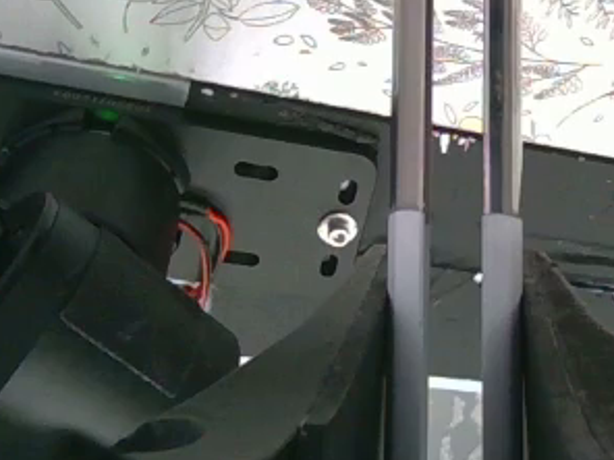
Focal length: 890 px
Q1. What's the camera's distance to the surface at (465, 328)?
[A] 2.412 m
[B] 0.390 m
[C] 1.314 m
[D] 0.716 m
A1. [B]

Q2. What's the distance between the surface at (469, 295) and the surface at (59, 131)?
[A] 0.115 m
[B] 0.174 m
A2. [B]

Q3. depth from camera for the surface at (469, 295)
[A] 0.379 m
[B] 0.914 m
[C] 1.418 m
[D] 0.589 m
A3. [A]

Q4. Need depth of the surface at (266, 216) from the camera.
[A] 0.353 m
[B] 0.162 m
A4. [A]

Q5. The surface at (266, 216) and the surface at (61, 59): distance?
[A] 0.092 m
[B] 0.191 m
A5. [A]

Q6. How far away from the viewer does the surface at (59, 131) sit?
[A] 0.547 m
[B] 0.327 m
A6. [B]

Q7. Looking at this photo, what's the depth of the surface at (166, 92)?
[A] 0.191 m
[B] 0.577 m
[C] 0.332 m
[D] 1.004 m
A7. [C]

